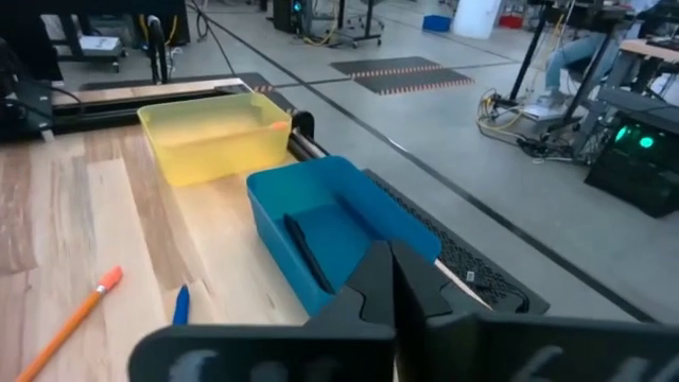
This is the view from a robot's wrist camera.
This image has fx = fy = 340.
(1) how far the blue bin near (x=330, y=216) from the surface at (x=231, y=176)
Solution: 158 mm
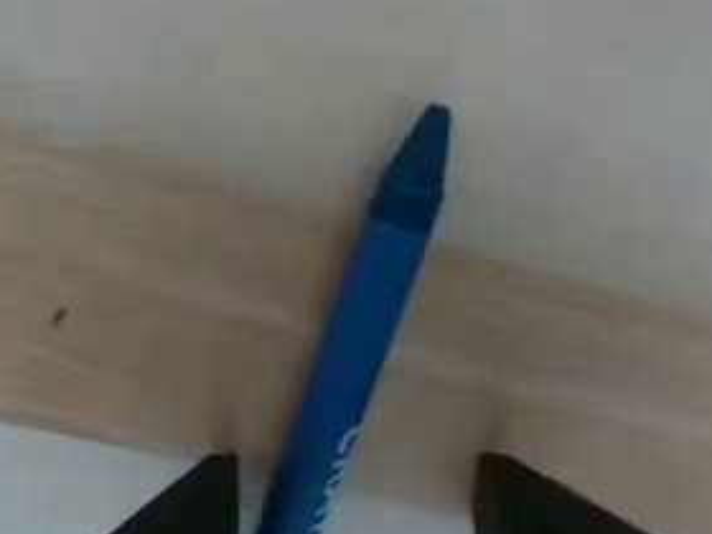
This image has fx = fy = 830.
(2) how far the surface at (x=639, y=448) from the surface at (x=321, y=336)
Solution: 44 mm
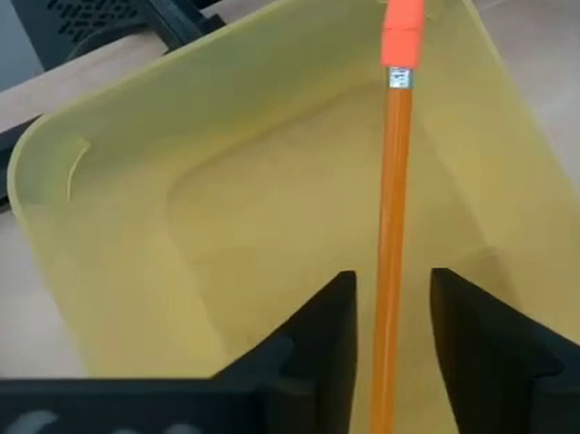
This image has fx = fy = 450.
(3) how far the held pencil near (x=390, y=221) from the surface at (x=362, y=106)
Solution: 69 mm
